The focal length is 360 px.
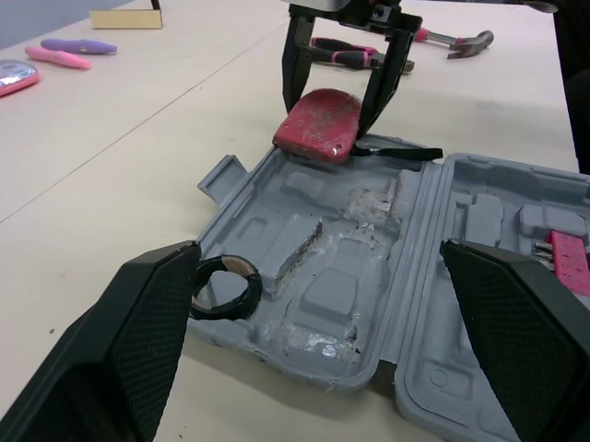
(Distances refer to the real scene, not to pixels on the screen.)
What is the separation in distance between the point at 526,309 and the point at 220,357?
0.494 feet

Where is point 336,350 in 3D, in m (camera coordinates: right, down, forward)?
(0.021, 0.063, 0.176)

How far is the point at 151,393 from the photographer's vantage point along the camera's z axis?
0.071 m

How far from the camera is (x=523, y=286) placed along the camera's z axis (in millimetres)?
68

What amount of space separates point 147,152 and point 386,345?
27.0 centimetres

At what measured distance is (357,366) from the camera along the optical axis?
0.554 ft

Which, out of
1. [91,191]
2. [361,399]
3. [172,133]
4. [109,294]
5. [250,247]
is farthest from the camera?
[172,133]

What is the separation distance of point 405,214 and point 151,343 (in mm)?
195

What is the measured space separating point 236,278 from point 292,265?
0.110 feet

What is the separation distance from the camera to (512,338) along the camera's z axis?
0.233 ft

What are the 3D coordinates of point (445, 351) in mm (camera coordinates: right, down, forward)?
(72, 62, 170)

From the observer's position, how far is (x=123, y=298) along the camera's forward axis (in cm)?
6.6

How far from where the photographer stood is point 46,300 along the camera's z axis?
21.7 centimetres

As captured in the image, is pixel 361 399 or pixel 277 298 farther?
pixel 277 298

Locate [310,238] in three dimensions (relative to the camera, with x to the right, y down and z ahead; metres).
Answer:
(0.011, 0.011, 0.227)

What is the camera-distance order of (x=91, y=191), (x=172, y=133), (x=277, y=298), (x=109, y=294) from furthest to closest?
(x=172, y=133), (x=91, y=191), (x=277, y=298), (x=109, y=294)

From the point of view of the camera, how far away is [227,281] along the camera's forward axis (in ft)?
0.676

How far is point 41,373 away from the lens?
57mm

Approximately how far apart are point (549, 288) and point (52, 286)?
0.255 m

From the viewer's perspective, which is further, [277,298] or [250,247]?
[250,247]

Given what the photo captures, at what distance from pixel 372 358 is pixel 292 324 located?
46 mm

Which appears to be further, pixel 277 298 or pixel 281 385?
pixel 277 298

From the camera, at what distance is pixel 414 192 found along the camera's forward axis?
249mm
